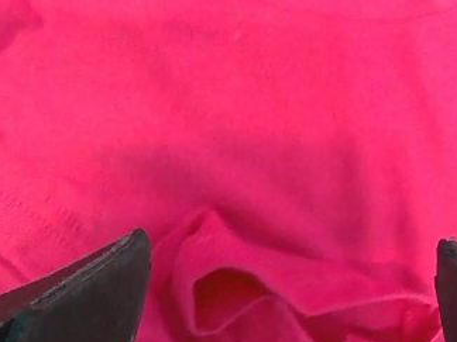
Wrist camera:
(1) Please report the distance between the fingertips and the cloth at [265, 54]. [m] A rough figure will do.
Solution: Around 0.10 meters
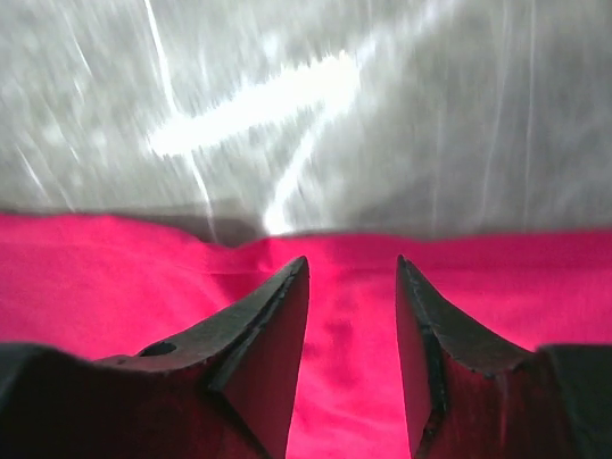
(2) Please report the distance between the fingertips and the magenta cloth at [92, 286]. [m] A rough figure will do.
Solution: Around 0.13 meters
